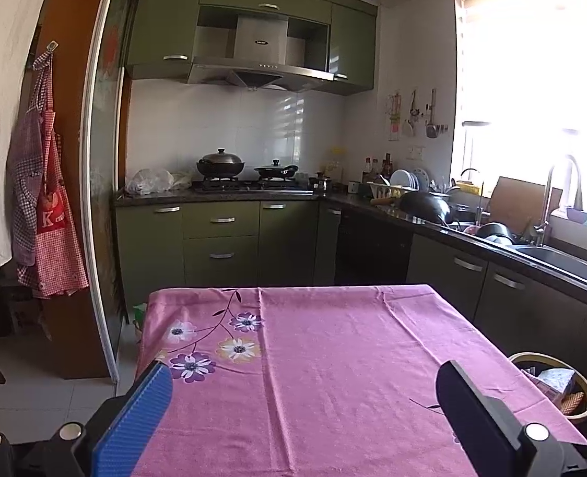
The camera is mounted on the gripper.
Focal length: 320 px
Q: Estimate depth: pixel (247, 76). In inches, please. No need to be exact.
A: About 79 in from the camera.
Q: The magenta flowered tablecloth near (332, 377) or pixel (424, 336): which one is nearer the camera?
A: Looks like the magenta flowered tablecloth near (332, 377).
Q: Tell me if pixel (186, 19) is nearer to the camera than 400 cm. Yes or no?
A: yes
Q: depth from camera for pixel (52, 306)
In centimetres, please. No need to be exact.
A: That's 112 cm.
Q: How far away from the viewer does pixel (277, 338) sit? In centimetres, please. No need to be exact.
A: It's about 52 cm away.
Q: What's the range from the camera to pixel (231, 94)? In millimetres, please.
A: I'd say 2228 mm.
